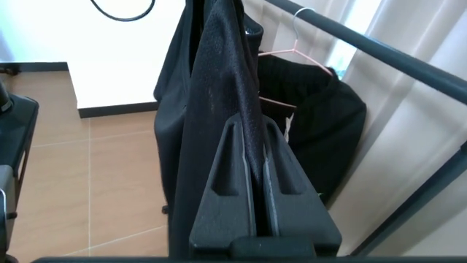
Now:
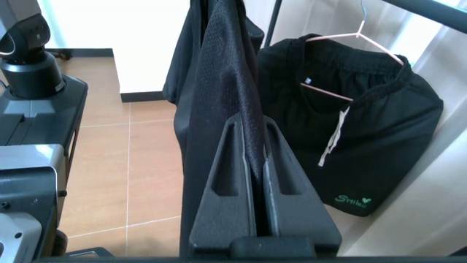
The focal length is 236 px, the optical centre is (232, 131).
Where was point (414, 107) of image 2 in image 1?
[345, 111]
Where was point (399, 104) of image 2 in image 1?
[333, 109]
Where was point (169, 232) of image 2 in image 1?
[137, 249]
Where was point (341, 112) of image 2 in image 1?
[287, 119]
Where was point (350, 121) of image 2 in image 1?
[296, 126]
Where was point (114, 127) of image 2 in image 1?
[72, 144]
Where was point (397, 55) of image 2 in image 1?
[327, 68]
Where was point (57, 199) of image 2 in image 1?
[6, 221]
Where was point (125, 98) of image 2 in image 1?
[84, 114]
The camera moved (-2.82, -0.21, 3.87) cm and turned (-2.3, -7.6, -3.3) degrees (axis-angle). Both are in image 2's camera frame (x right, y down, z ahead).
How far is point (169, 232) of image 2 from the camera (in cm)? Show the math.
In image 1: (137, 249)
Lens distortion: small
Without the rotation = (137, 249) rotated by (2.3, 7.6, 3.3) degrees = (167, 228)
Parallax in y = 228 - 232 = -4 px, too small to triangulate
Depth by eye ≈ 121.5 cm
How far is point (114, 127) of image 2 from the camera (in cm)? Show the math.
In image 1: (72, 144)
Lens distortion: small
Without the rotation = (72, 144) rotated by (2.3, 7.6, 3.3) degrees = (114, 126)
Parallax in y = 126 - 127 = -1 px, too small to triangulate
Depth by eye ≈ 169.3 cm
